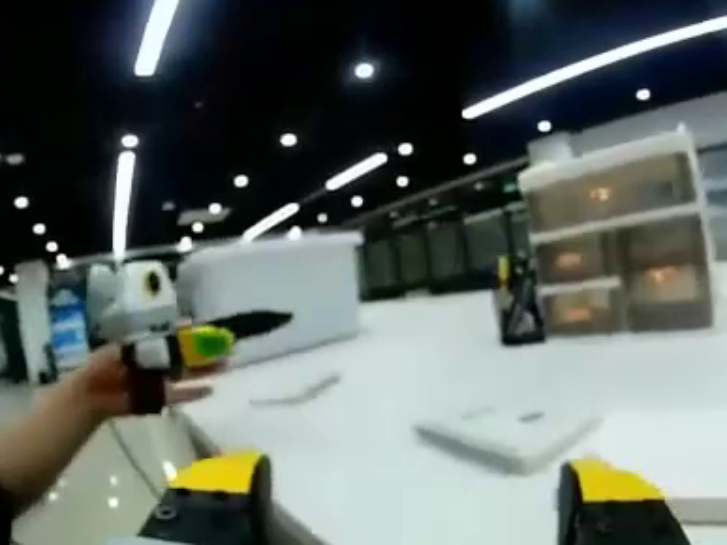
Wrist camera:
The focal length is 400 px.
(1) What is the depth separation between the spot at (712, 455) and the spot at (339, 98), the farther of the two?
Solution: About 378.2 cm.
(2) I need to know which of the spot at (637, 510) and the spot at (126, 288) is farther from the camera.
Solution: The spot at (126, 288).
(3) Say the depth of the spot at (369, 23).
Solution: About 275.2 cm.
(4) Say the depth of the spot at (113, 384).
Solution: About 32.2 cm.
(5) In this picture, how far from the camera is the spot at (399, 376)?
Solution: About 49.9 cm.
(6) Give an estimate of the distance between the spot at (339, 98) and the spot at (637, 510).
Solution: About 428.2 cm.
